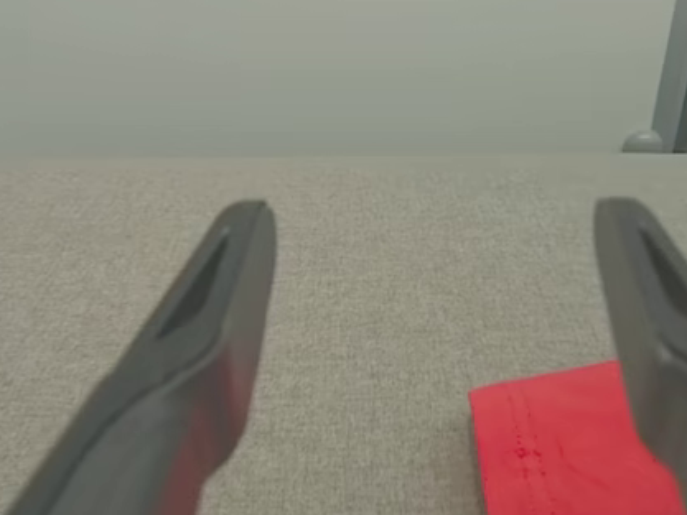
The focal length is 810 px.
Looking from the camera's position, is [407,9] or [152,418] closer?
[152,418]

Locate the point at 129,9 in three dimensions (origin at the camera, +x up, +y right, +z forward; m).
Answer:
(0.211, -0.180, 0.693)

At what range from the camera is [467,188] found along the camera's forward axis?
422 mm

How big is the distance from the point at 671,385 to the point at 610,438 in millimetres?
171

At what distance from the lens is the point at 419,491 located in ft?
0.850

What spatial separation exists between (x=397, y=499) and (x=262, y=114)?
0.540 m

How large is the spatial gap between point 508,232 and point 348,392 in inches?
5.01

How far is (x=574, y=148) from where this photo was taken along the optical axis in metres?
0.768

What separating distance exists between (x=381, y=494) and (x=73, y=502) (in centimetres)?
20.0

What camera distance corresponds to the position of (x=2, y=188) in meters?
0.445

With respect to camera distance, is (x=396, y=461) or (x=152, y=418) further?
(x=396, y=461)

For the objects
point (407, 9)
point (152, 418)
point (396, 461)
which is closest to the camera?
point (152, 418)

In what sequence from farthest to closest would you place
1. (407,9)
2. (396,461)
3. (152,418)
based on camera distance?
(407,9), (396,461), (152,418)

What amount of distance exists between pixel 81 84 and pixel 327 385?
1.732 ft

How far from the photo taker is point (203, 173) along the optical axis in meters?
0.452

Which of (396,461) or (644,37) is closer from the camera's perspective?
(396,461)

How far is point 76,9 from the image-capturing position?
0.694m

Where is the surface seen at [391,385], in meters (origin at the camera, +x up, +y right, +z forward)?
(-0.046, 0.018, 0.296)

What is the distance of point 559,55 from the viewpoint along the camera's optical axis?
712 mm

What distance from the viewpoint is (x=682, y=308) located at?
0.278ft

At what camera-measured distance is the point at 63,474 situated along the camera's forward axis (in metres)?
0.072

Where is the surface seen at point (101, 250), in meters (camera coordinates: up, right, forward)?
(0.004, -0.107, 0.381)

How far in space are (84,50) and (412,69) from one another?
0.284m
